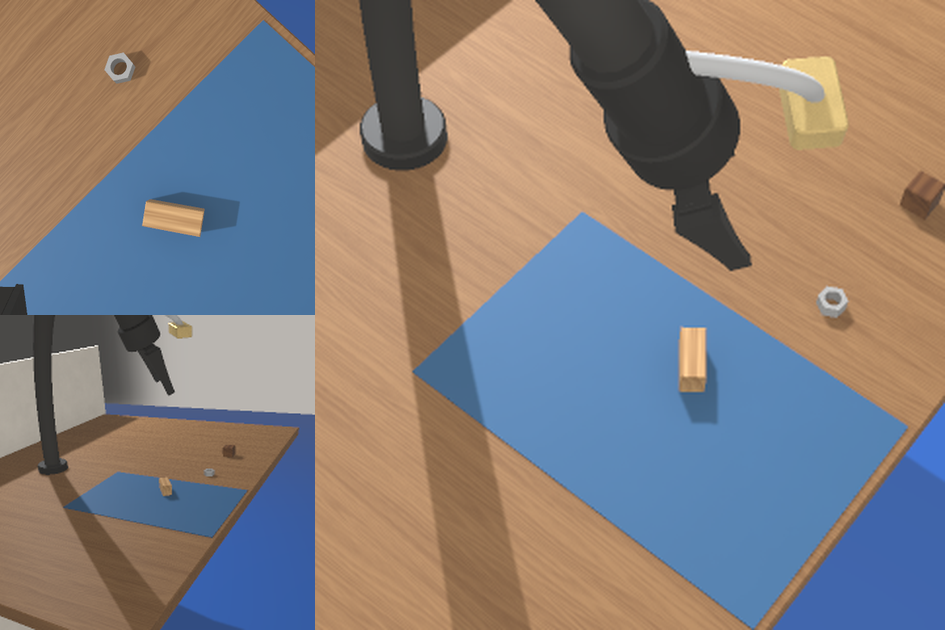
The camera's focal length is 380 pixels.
Q1. the surface at (143,103) further than 30 inches from cam
Yes or no?
A1. no

Q2. Measure the surface at (307,252) to the nut @ (112,65), straight line.
A2. 10.3 inches

Q3. How far is the block @ (173,217) from me, looking through this camera?
A3. 13.8 inches

Q4. What is the true 3D distance from the block @ (173,217) to the surface at (51,238)?
A4. 5.4 inches

